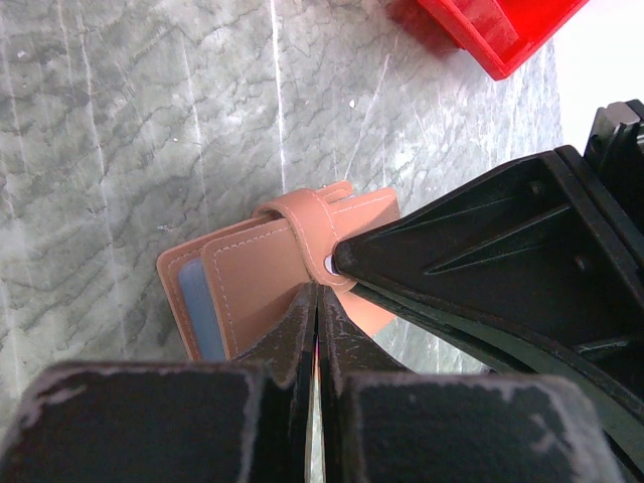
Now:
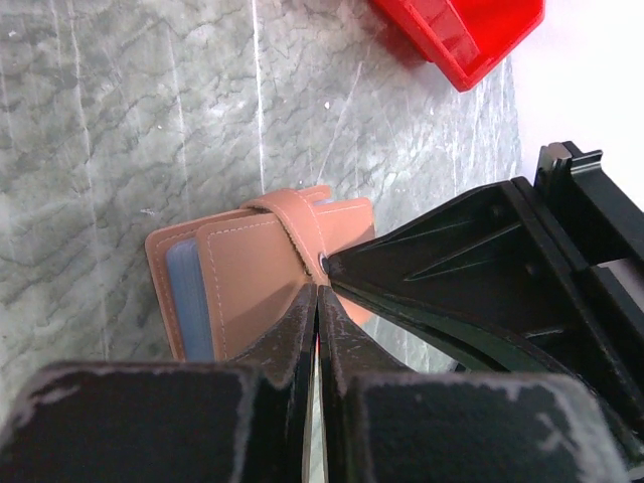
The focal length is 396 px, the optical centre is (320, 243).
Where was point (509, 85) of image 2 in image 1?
[551, 67]
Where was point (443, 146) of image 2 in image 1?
[477, 138]
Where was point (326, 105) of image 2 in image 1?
[351, 103]
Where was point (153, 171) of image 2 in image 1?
[170, 186]
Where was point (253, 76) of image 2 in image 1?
[272, 79]
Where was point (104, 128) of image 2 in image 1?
[118, 145]
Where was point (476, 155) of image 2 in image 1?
[513, 145]
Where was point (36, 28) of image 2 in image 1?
[45, 46]
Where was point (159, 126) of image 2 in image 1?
[175, 138]
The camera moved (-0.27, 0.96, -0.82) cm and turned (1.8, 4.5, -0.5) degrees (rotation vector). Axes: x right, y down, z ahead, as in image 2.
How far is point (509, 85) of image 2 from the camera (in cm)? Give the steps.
Match in image 1: (551, 67)
Lens distortion: small
Without the rotation = (551, 67) rotated by (-1.8, -4.5, 0.5) degrees = (510, 90)
Parallax in y = 90 - 85 = 5 px, too small to triangulate
Depth by eye: about 48.2 cm
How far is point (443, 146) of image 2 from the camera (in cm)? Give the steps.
Match in image 1: (477, 138)
Lens distortion: small
Without the rotation = (477, 138) rotated by (-1.8, -4.5, 0.5) degrees = (442, 155)
Parallax in y = 155 - 146 = 9 px, too small to triangulate
Depth by eye: about 33.3 cm
